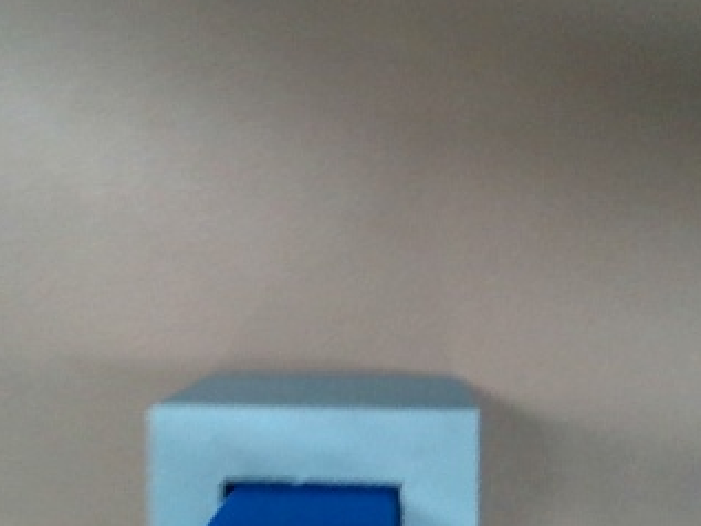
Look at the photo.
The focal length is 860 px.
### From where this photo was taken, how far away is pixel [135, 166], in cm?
About 31.0 cm

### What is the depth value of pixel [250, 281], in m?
About 0.309 m

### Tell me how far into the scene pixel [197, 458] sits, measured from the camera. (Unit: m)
About 0.232 m

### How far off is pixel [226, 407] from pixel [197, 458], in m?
About 0.016 m

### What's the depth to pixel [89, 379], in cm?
About 31.2 cm

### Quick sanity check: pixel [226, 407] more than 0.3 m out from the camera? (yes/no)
No

